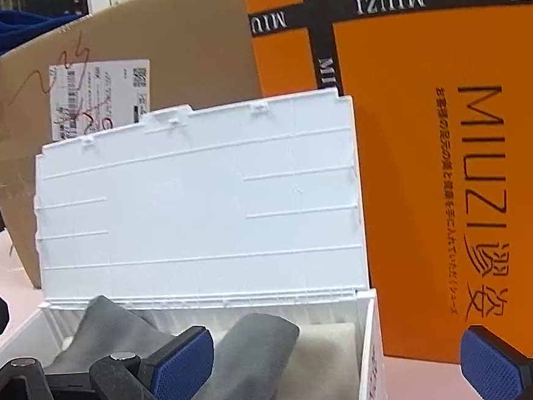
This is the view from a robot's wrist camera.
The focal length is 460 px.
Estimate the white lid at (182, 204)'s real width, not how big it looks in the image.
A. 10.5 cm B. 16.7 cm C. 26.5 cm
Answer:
A.
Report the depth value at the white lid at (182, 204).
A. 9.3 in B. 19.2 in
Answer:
A.
